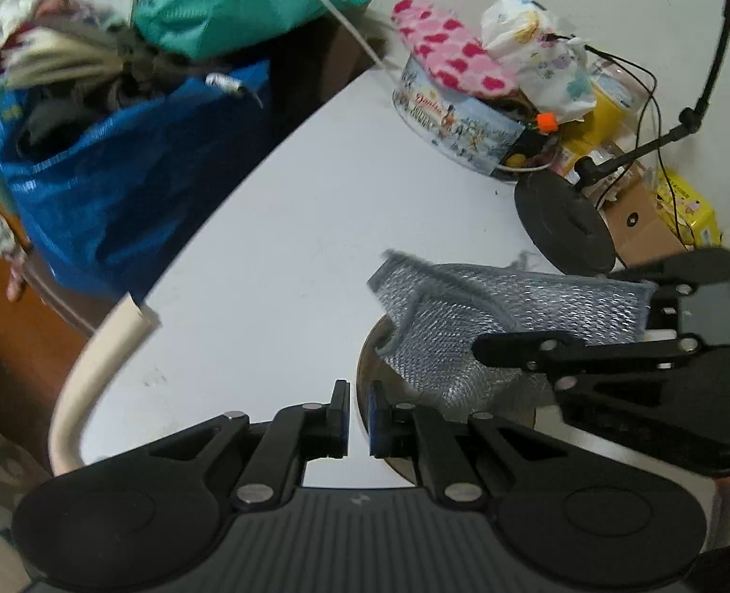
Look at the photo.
Depth to the blue bag @ 100,176, please. Reply in plain English. Answer: 26.2 centimetres, roughly.
How much distance separates the camera from the white table @ 291,252? Reply in plain English. Answer: The depth is 26.6 centimetres.
Based on this photo, what's the distance between the white table @ 291,252 and the cardboard box @ 642,223? Reply in plain English. Answer: The distance is about 48.3 centimetres.
Tell me how far into the scene the surface at 196,32 sits, measured from the camera. Reply in plain English. Answer: It's 29.1 centimetres away.
Give me the depth of the cardboard box @ 642,223. Reply in plain English. Answer: That's 39.0 centimetres.
Can you estimate how far the blue bag @ 100,176 is from the surface at 196,32? Reply in plain English. Answer: Somewhere around 20.2 centimetres.
How far away from the viewer does the printed round tin @ 457,125 sit? Reply in plain English. Answer: 35.9 centimetres from the camera.
